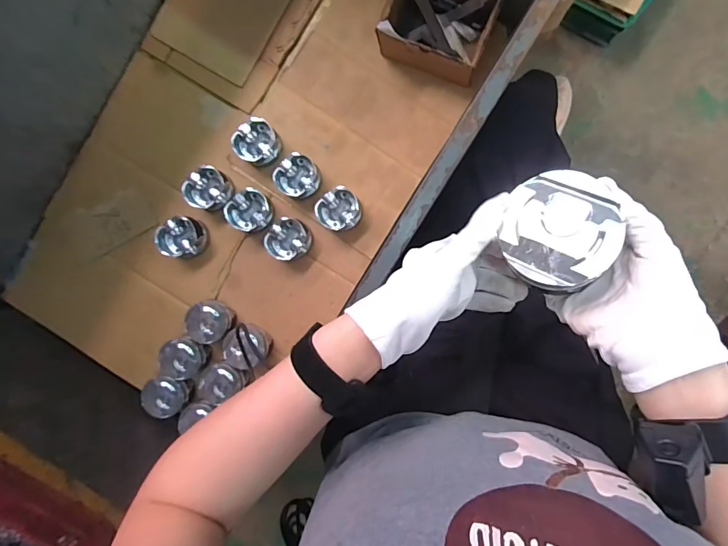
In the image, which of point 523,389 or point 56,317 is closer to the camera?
point 523,389

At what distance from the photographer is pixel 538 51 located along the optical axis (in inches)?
37.15

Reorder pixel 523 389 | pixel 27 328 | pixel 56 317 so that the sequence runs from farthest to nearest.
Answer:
pixel 27 328
pixel 56 317
pixel 523 389

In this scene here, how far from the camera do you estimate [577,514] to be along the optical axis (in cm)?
21.9

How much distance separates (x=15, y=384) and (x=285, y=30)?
1.152 metres

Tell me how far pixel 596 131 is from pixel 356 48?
612 millimetres

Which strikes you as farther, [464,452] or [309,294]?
[309,294]

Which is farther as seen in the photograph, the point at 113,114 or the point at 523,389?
the point at 113,114

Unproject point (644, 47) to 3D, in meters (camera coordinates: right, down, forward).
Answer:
(0.686, -0.551, 0.933)

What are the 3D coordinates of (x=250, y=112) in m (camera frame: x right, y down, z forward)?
(-0.229, -0.332, 0.854)

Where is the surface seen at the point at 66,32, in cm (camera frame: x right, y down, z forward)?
(-50.8, -41.7, 73.9)

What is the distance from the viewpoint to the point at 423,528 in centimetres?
20.9

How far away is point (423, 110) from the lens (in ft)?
2.685

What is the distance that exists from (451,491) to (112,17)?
978mm

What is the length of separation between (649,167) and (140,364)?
128.2cm

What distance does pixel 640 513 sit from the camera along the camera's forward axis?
22.1cm

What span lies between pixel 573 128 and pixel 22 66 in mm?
1125

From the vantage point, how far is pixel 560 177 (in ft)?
0.944

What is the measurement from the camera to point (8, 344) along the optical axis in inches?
43.19

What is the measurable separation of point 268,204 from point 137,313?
40.1cm

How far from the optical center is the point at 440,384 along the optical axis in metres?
0.409

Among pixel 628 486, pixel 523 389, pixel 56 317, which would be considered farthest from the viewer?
pixel 56 317

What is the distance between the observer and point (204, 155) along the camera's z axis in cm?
90.4
